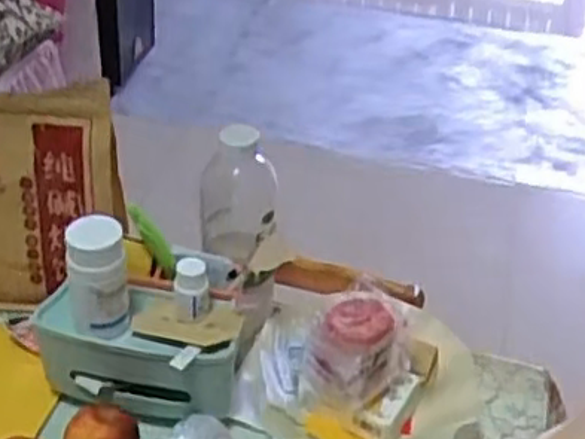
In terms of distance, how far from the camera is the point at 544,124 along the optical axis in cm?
240.5

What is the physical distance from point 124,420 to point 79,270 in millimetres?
160

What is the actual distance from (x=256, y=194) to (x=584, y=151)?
1.592 meters

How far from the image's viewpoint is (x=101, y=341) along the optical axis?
0.832 meters

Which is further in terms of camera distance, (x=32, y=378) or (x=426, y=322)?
(x=32, y=378)

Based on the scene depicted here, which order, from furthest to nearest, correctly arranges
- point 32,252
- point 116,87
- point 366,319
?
point 116,87, point 32,252, point 366,319

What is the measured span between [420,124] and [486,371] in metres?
1.454

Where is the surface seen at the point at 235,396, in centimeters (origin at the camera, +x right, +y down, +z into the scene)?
(-5.6, 17.5, 88.3)

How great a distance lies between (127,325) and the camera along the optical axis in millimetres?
838

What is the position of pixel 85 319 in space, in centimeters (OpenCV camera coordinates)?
(-19.1, 9.2, 82.1)

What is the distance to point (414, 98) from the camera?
2.494 meters

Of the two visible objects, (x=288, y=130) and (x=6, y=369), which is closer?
(x=6, y=369)

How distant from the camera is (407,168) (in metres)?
2.230

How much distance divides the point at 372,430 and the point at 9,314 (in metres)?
0.433

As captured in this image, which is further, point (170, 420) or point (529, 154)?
point (529, 154)

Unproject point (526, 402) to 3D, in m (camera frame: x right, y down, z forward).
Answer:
(0.247, 0.194, 0.962)

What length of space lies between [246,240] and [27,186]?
24.4cm

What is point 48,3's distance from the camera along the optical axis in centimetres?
173.8

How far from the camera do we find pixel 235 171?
3.017 ft

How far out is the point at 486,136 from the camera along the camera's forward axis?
235.7 cm

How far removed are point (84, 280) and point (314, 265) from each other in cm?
30.0

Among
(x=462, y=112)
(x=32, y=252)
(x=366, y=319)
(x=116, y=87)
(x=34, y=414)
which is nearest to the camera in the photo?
(x=366, y=319)

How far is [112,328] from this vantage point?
827 mm
